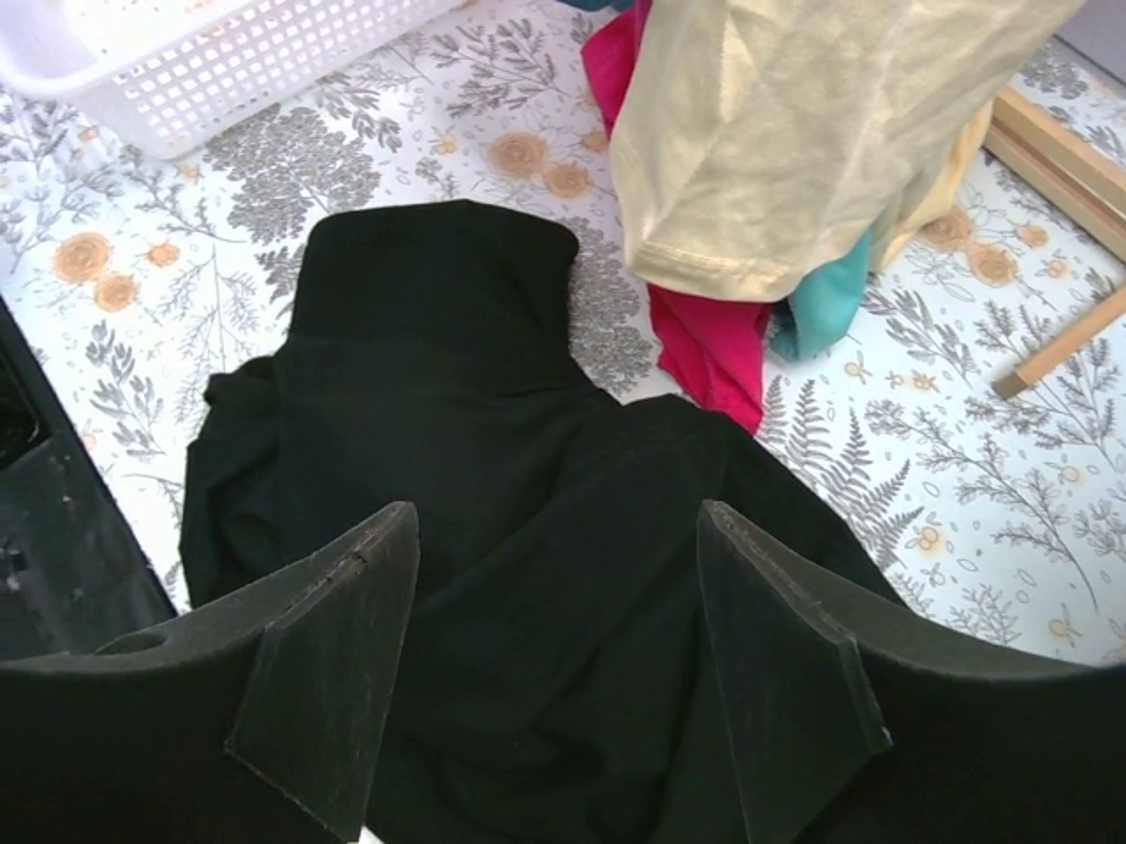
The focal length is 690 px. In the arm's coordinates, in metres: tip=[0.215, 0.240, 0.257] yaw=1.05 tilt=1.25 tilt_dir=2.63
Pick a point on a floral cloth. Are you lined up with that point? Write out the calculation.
Floral cloth: at (150, 271)
Going straight down, the gripper lands at: (572, 611)
Error right in the picture ≈ -0.283 m
Error up in the picture ≈ 0.228 m
Picture right, in the arm's axes = (cos(yaw), sin(yaw)) = (cos(1.05), sin(1.05)) = (0.498, 0.867)
Picture up, in the arm's axes = (-sin(yaw), cos(yaw)) = (-0.867, 0.498)
Move = error right × picture right + error up × picture up = -0.283 × (0.498, 0.867) + 0.228 × (-0.867, 0.498) = (-0.339, -0.132) m
Target = tip + move = (0.215, 0.240) + (-0.339, -0.132) = (-0.124, 0.108) m
Distance to move = √((-0.339)² + (-0.132)²) = 0.364 m
Lined up (within 0.02 m)? 0.364 ≥ 0.02, so no
